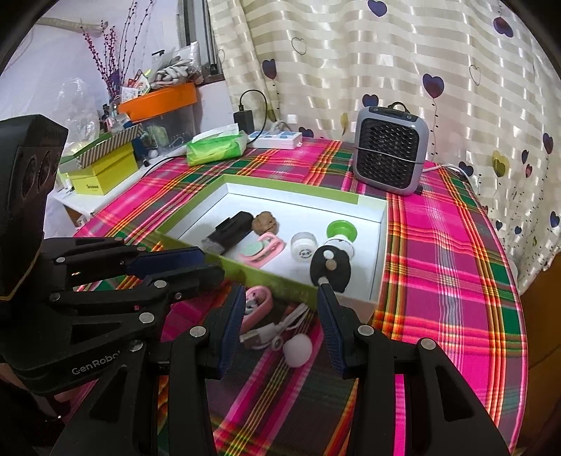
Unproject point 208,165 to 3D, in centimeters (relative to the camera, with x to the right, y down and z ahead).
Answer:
(-16.0, -15.8, 45.0)

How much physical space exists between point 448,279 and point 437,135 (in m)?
0.441

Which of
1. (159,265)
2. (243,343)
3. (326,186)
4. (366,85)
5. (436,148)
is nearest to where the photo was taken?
(159,265)

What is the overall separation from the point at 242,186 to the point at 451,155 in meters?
0.529

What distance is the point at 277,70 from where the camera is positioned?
1.466 feet

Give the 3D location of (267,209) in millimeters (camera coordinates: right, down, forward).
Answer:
(-16, -35, 295)

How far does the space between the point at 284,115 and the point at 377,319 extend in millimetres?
557

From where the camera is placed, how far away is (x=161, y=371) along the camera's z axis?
0.061 m

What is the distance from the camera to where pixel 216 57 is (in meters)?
0.530

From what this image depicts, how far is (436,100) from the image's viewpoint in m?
0.348

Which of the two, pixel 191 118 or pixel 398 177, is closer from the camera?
pixel 398 177

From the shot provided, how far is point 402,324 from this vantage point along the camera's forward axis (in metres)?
0.157

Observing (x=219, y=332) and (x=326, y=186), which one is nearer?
(x=219, y=332)

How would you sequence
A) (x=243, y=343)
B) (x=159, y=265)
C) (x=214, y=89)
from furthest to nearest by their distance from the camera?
(x=214, y=89)
(x=243, y=343)
(x=159, y=265)

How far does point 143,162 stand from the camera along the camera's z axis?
0.568 metres

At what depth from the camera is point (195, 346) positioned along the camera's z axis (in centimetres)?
6.9

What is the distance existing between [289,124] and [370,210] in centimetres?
42.0

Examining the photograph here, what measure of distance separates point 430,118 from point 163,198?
25.32 inches

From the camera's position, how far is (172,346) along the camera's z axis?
2.60 inches

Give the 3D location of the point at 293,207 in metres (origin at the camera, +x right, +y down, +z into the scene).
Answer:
(0.020, -0.038, 0.295)

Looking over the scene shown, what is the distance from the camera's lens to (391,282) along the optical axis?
7.54 inches

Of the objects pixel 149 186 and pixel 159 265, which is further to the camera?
pixel 149 186

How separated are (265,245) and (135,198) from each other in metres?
0.339
